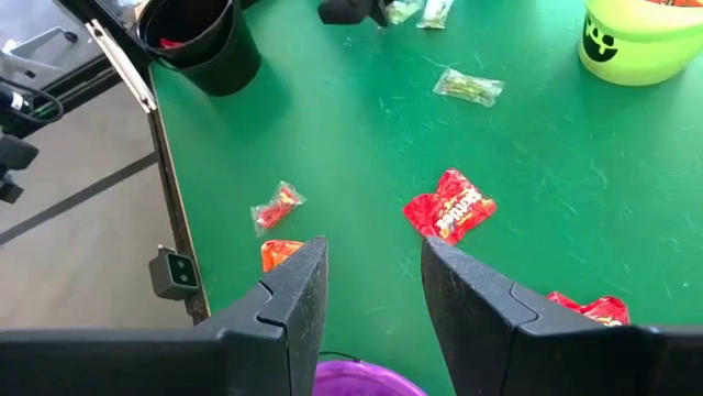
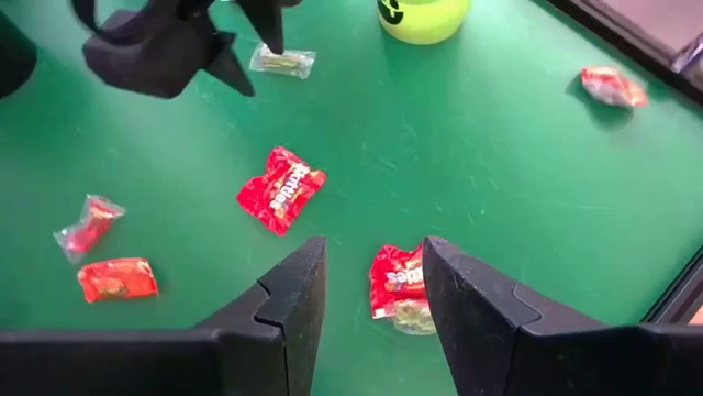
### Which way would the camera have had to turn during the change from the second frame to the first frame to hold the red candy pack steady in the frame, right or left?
Right.

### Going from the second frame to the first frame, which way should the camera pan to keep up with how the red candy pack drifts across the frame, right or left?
Right.

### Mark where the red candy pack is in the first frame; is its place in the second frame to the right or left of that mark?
Left.

